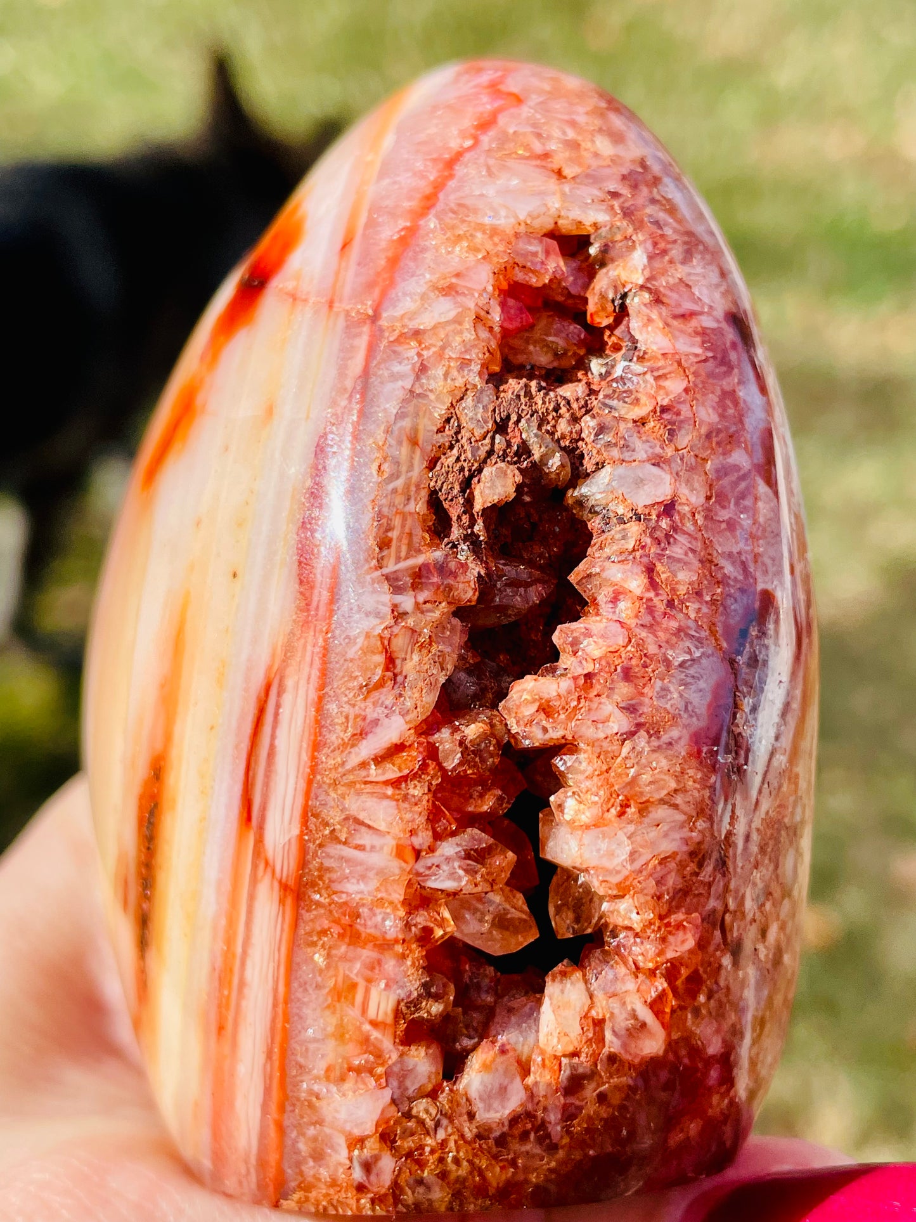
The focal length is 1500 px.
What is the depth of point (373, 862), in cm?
12.6
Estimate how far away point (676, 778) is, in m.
0.127
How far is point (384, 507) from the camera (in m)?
0.127
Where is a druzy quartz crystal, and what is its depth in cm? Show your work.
Position in the image: (461, 678)
Edges: (426, 1209), (503, 63)
Span in the image = √((503 - 426)² + (1209 - 63)²) = 1149 px
Actual span ≈ 10.0 cm
Depth = focal length · actual span / span in the image = 1500 · 10.0 / 1149 = 13.1 cm
